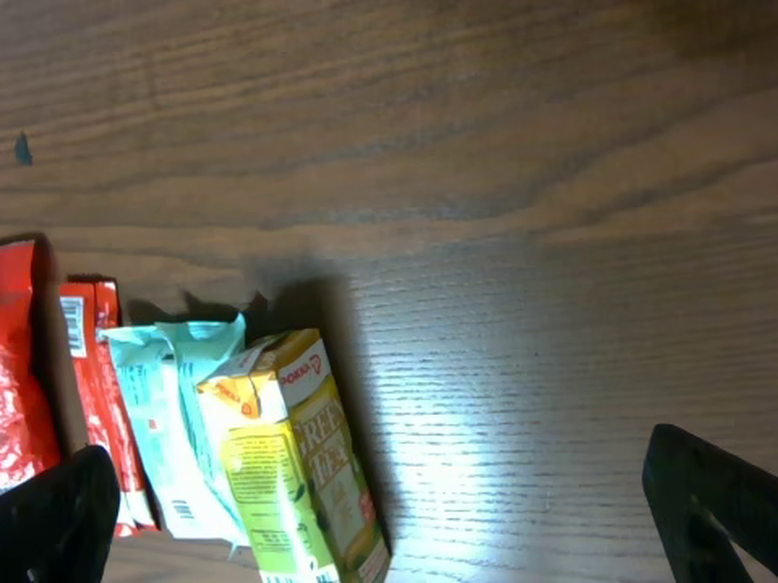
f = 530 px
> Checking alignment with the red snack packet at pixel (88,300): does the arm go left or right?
That's left.
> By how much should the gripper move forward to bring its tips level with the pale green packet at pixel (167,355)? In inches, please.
That'd be 5.7 inches.
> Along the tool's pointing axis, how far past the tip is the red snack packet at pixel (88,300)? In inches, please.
The red snack packet at pixel (88,300) is 7.1 inches ahead.
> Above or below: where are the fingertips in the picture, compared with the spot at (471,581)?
In the picture, the fingertips are above the spot at (471,581).
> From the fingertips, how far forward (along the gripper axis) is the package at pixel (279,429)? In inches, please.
I'd say 3.8 inches.
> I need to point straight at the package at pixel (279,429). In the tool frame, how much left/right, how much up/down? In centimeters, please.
Aligning the claw with the package at pixel (279,429) in the gripper frame takes 3.5 centimeters left and 6.7 centimeters down.
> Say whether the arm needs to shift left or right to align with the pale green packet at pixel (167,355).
Confirmed: left.
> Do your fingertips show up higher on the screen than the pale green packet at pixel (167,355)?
No.
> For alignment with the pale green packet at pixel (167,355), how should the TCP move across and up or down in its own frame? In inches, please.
To line the gripper up with the pale green packet at pixel (167,355) in its own frame, it should move 3.8 inches left and 2.5 inches down.
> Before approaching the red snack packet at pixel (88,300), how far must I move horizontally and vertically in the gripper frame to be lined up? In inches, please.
The alignment correction needed for the red snack packet at pixel (88,300) in the gripper's frame is 5.9 inches left and 2.0 inches down.
